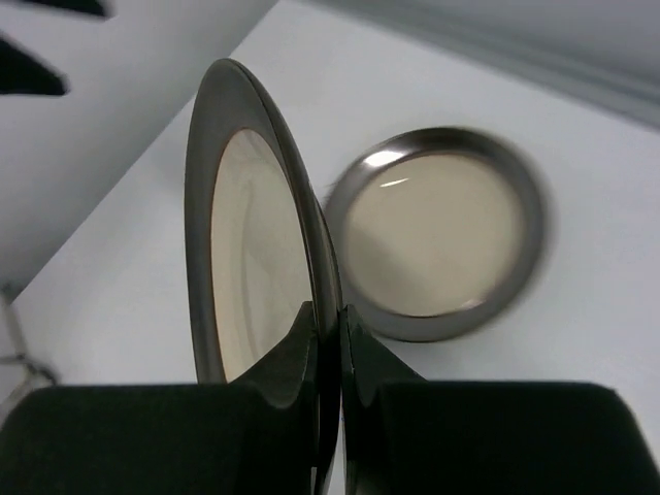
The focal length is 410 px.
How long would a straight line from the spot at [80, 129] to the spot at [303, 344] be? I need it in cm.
73.9 cm

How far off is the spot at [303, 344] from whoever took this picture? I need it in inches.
4.0 in

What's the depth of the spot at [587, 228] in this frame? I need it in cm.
35.4 cm

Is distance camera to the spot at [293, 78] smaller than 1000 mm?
Yes

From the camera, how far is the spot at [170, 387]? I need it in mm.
34 mm

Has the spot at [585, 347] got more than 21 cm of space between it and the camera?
Yes

